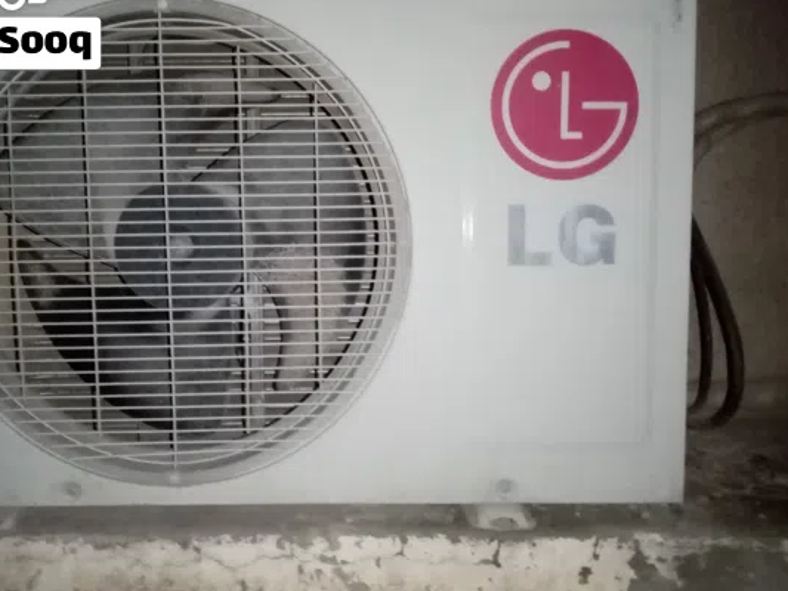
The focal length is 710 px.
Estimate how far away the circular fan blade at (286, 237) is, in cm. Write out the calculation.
Edges: (252, 135), (340, 361)
Physical span ≈ 23.8 cm
Span in the image = sqrt((340 - 252)^2 + (361 - 135)^2) = 243 px
Depth = focal length * physical span / span in the image = 710 * 23.8 / 243 = 69.5 cm
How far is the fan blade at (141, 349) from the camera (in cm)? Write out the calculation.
Edges: (25, 292), (237, 363)
Physical span ≈ 22.0 cm
Span in the image = sqrt((237 - 25)^2 + (363 - 292)^2) = 224 px
Depth = focal length * physical span / span in the image = 710 * 22.0 / 224 = 69.7 cm
